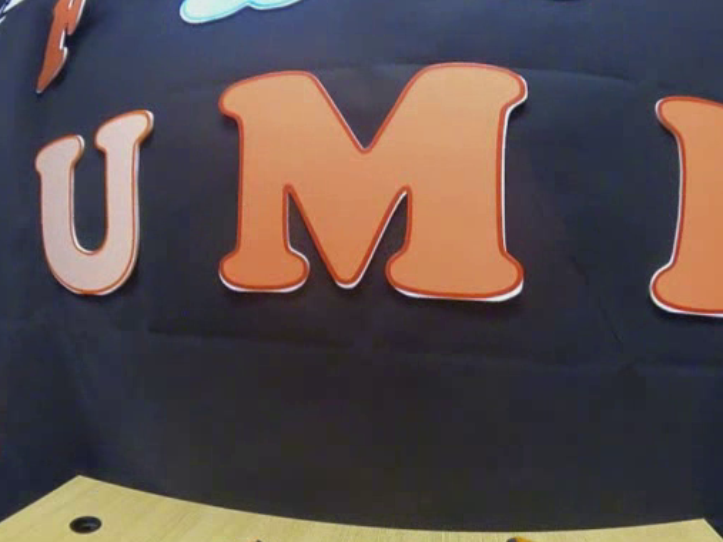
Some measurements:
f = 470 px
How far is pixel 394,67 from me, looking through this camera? The range from the camera to pixel 394,67 is 47.9 cm.
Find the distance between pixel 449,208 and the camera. The range from the camera to pixel 449,208 is 47.7 cm.
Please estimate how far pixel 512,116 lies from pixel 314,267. Measured point to point, pixel 512,116 and pixel 314,267 are 29.1 cm apart.
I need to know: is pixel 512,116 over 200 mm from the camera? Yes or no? yes
